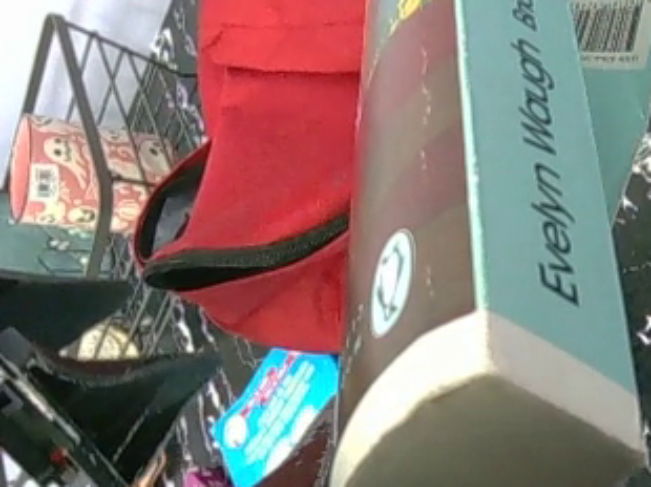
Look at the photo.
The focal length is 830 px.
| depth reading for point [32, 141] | 26.5 in |
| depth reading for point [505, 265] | 2.6 in |
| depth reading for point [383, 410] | 2.7 in |
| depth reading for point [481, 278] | 2.5 in |
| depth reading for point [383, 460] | 2.7 in |
